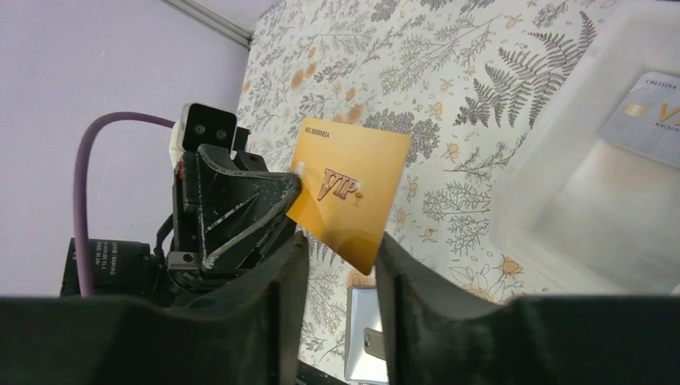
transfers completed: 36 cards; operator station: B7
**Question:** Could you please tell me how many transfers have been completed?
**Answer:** 36 cards.

**Question:** how far are the fingertips from the pale grey card at (646,117)? I need it in millimeters. No need to be exact. Return JSON.
**Answer:** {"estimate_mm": 247}

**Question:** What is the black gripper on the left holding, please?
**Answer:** A gold card.

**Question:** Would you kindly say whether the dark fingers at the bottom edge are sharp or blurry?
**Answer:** They are blurry.

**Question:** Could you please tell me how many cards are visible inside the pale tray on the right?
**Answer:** There is one card visible in the tray.

